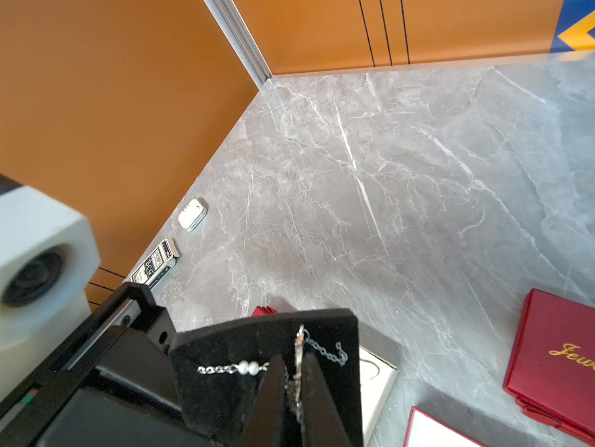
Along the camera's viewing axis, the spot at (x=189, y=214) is 549 millimetres out.
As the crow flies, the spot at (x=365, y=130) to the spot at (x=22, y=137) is 596 millimetres.
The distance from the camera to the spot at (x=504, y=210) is 295 millimetres.
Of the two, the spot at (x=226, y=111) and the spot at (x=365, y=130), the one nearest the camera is the spot at (x=365, y=130).
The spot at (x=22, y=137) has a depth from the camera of 439 millimetres.
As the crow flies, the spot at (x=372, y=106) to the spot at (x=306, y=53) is 261 millimetres.
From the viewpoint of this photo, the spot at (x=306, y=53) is 620 millimetres away.
